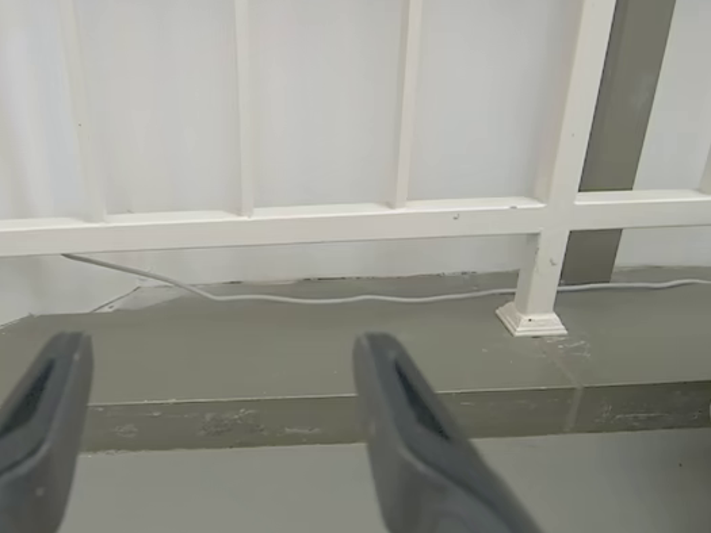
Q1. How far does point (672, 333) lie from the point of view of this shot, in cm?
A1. 101.2 centimeters

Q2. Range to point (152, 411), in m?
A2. 0.780 meters

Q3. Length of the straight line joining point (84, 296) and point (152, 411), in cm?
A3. 31.3 centimeters

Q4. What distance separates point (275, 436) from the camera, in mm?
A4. 824 millimeters

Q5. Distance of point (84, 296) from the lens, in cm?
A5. 99.8 centimeters

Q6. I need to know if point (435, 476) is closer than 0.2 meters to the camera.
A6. yes

